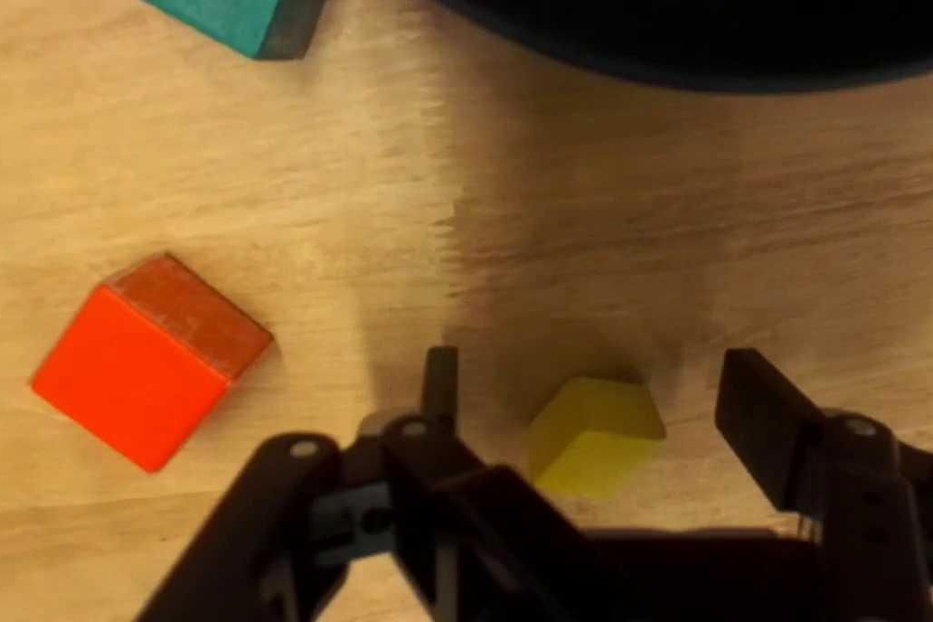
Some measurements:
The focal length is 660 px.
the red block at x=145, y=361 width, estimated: 37 mm.
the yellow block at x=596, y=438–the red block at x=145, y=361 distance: 106 mm.
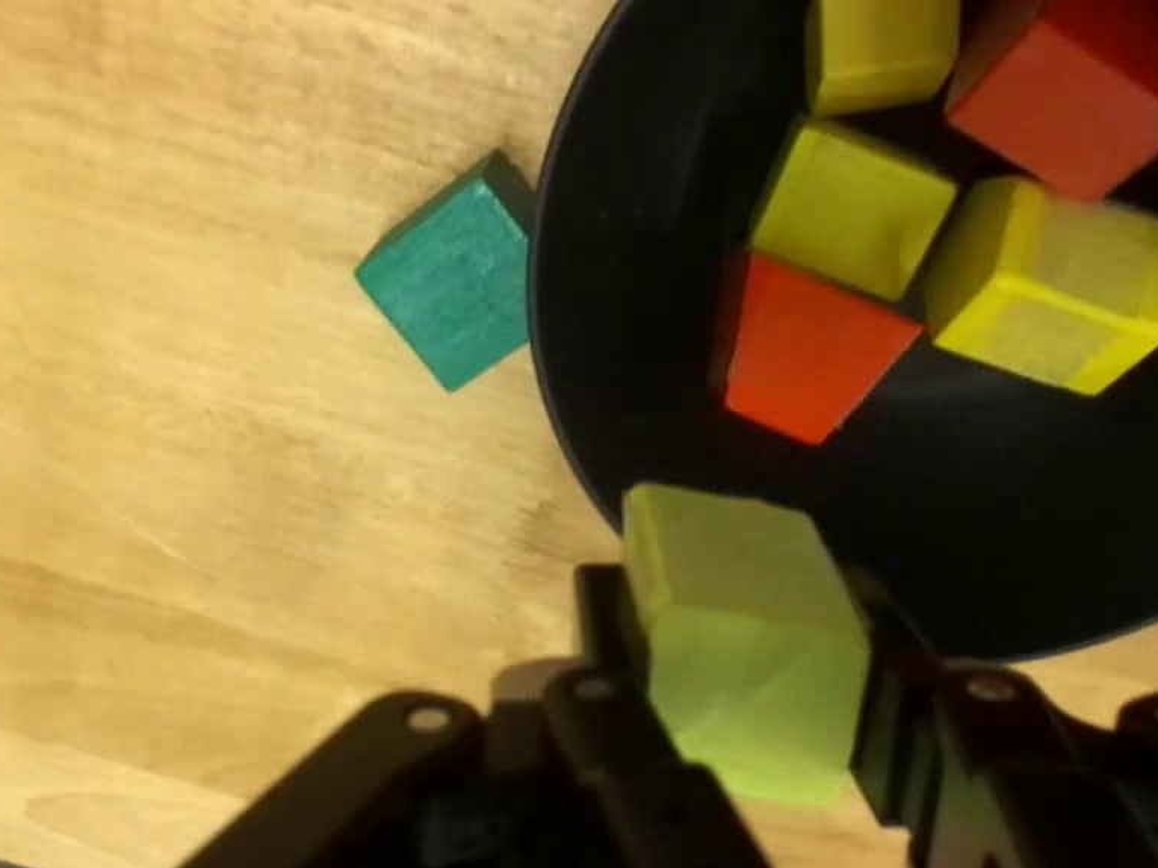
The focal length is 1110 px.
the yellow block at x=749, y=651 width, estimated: 29 mm.
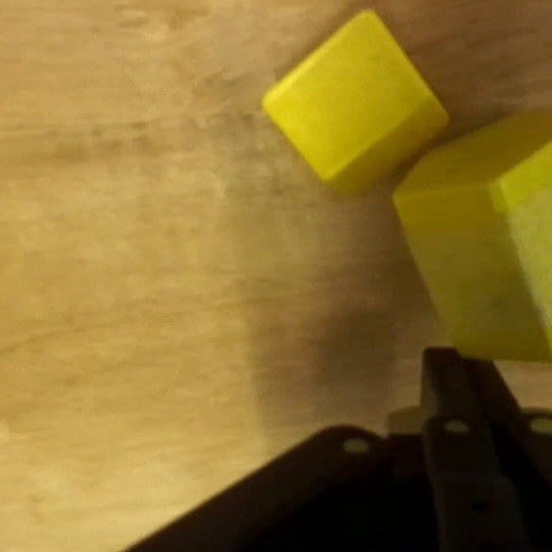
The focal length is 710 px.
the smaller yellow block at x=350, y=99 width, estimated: 28 mm.
